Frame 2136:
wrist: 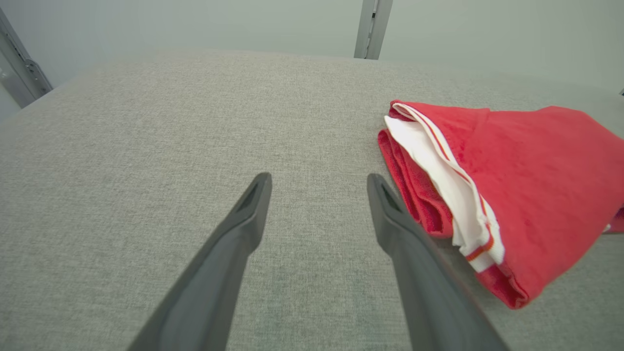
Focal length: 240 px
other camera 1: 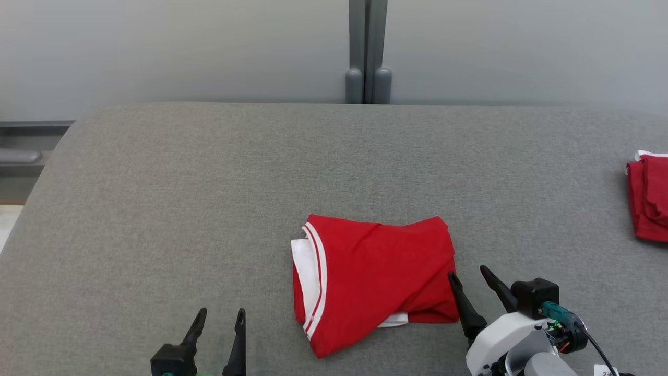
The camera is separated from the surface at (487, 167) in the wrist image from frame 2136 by 18 cm.
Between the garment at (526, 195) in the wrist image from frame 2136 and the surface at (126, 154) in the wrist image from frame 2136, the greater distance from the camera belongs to the surface at (126, 154) in the wrist image from frame 2136.
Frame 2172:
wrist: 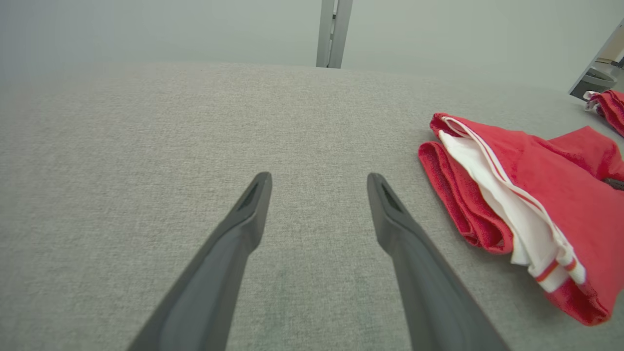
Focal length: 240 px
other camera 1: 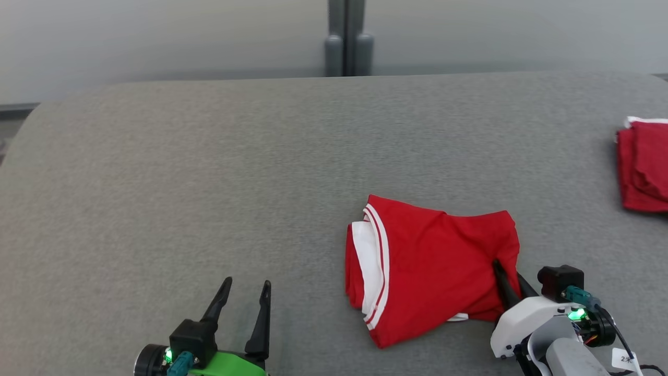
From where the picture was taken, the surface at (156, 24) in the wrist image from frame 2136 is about 63 cm away.
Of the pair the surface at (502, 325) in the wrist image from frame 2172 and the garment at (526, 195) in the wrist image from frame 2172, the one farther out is the garment at (526, 195) in the wrist image from frame 2172.
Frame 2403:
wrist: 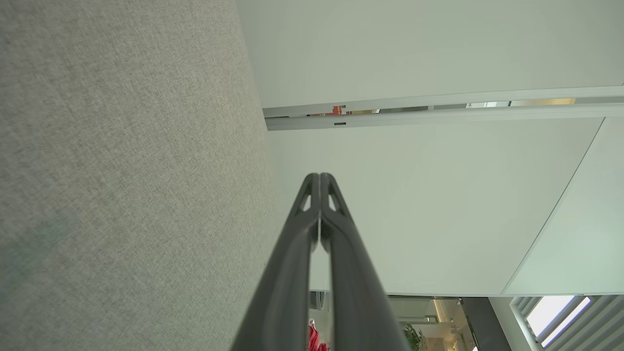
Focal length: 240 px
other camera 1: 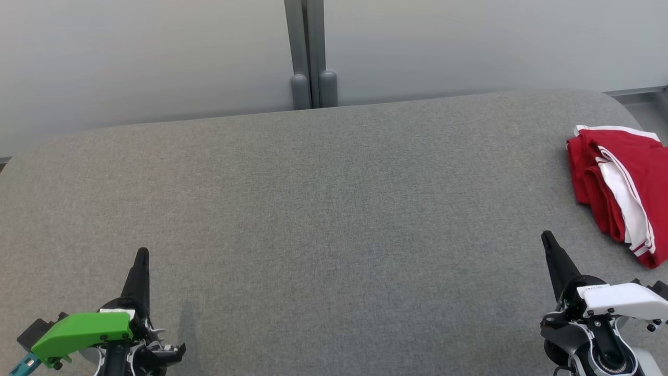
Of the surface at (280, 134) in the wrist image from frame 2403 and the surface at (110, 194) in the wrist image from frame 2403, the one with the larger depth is the surface at (280, 134) in the wrist image from frame 2403.
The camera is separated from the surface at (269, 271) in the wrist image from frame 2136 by 15 cm.
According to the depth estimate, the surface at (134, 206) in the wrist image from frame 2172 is 17 cm from the camera.
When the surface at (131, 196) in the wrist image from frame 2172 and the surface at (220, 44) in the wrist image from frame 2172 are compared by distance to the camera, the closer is the surface at (131, 196) in the wrist image from frame 2172.
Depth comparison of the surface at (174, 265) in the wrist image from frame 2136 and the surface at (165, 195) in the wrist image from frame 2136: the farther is the surface at (165, 195) in the wrist image from frame 2136.
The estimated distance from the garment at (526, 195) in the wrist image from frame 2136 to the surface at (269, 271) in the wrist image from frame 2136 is 18 cm.
